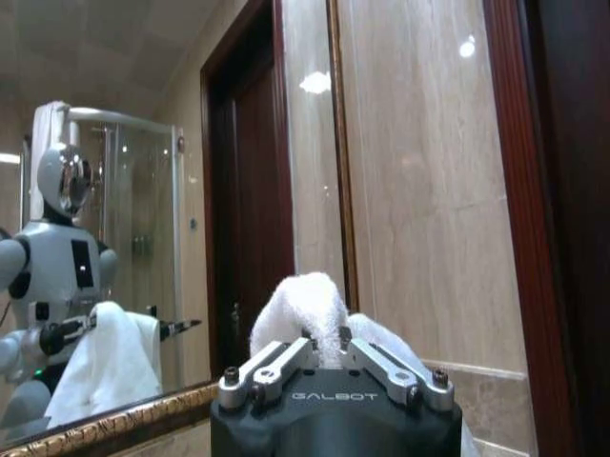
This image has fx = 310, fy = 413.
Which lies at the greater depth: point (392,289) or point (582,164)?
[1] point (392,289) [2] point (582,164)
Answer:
1
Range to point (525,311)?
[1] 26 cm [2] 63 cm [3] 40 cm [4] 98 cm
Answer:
2
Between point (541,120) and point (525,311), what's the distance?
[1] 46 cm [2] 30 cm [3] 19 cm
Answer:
2
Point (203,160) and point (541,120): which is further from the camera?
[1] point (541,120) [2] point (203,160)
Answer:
2
